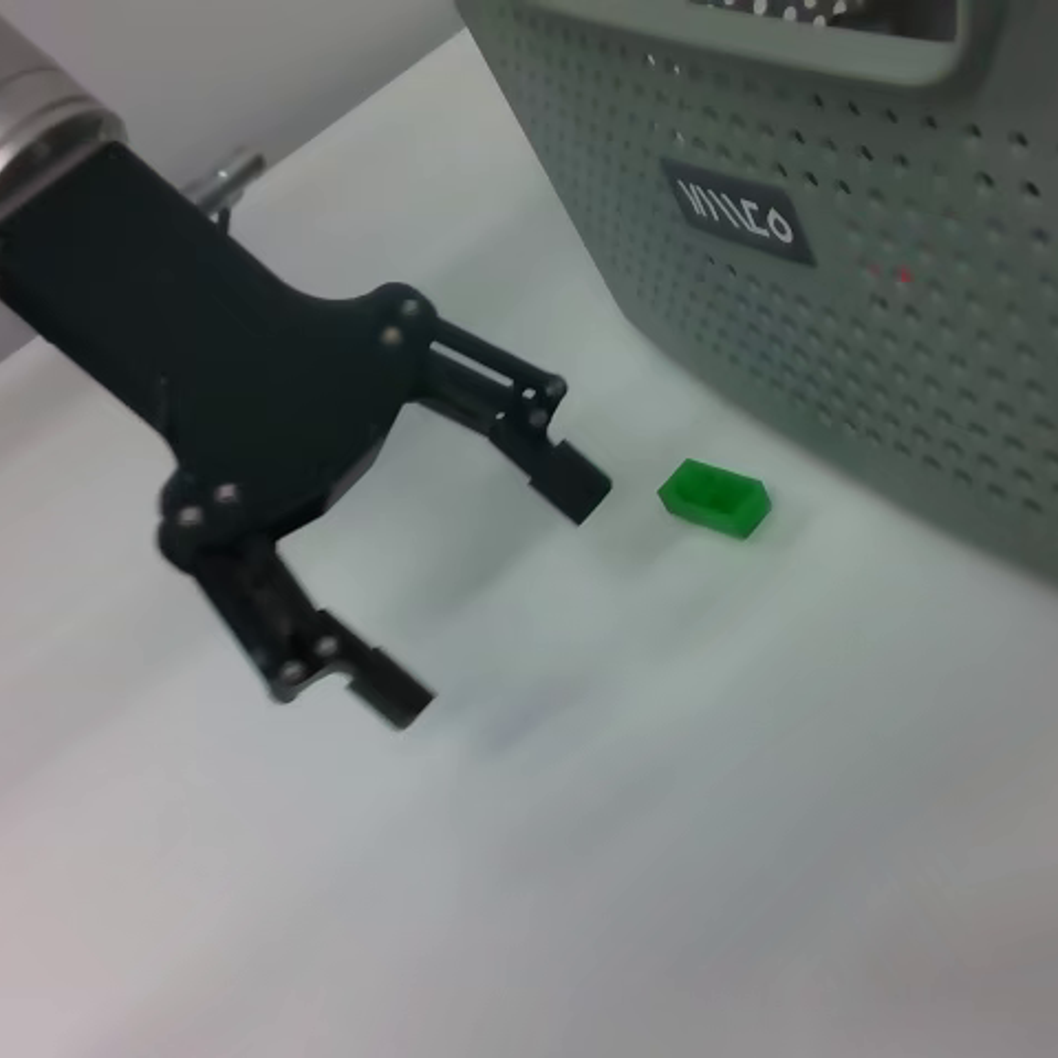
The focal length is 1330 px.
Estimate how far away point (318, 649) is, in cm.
30.3
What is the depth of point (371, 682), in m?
0.313
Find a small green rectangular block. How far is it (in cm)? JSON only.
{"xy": [717, 497], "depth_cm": 39.1}
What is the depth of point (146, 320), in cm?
29.0
